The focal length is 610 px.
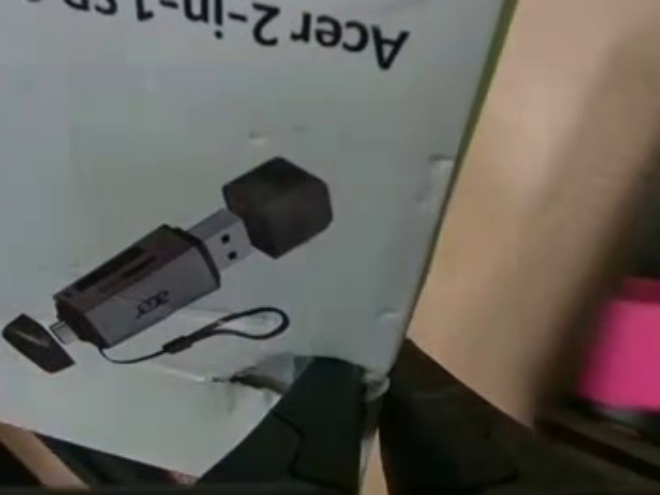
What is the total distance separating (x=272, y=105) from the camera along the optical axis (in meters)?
0.069

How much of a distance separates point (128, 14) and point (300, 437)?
50 millimetres

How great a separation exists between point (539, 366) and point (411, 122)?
193 millimetres

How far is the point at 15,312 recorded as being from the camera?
0.328 feet

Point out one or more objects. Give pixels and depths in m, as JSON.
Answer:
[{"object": "white card-reader packet", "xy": [141, 160], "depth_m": 0.077}]

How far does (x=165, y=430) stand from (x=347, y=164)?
0.069 meters

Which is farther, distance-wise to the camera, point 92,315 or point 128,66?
point 92,315

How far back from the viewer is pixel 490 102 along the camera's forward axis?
0.707 ft

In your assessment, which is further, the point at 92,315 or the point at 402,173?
the point at 92,315

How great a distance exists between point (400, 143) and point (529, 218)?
0.169 meters

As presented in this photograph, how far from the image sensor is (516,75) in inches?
8.34

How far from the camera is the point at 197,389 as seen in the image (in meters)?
0.103

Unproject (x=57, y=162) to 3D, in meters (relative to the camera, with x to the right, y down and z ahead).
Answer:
(-0.036, -0.011, 0.079)

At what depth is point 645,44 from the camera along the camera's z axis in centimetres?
20.8

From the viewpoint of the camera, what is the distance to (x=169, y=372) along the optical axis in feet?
0.334

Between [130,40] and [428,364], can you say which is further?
[428,364]

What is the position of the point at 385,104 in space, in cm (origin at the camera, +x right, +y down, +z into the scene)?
(0.6, -1.6, 6.6)

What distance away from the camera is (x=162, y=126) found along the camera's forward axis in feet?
0.240
